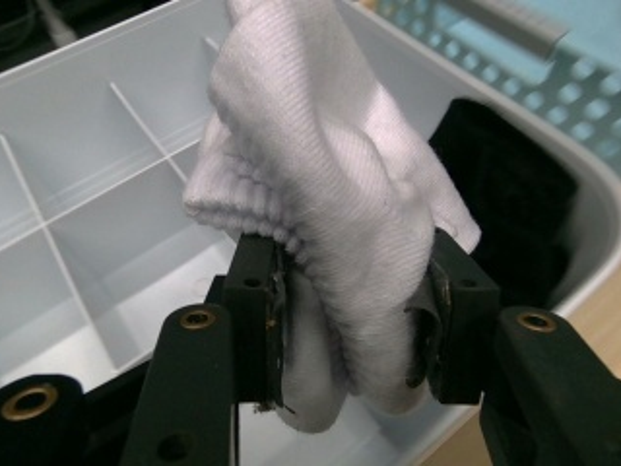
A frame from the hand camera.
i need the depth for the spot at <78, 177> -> The distance from the camera to the spot at <78, 177> is 25.5 centimeters.
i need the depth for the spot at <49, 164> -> The distance from the camera to the spot at <49, 164> is 23.9 centimeters.
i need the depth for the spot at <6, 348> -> The distance from the camera to the spot at <6, 348> is 20.8 centimeters.
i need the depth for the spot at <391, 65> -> The distance from the camera to the spot at <391, 65> is 22.0 centimeters.
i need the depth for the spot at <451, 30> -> The distance from the camera to the spot at <451, 30> is 25.1 centimeters.
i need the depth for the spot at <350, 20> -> The distance from the camera to the spot at <350, 20> is 22.7 centimeters.
